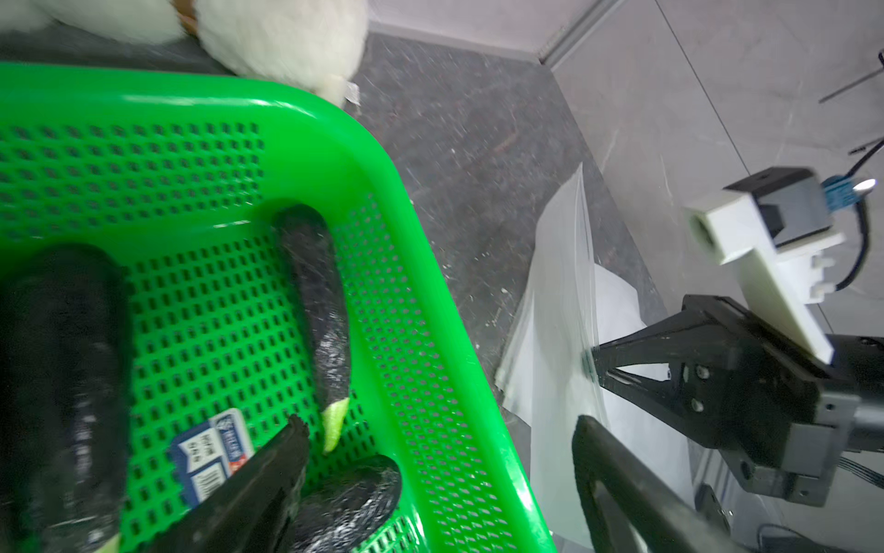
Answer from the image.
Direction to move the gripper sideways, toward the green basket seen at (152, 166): left.
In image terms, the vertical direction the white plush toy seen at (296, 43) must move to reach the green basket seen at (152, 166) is down.
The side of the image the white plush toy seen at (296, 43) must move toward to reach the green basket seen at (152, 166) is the left.
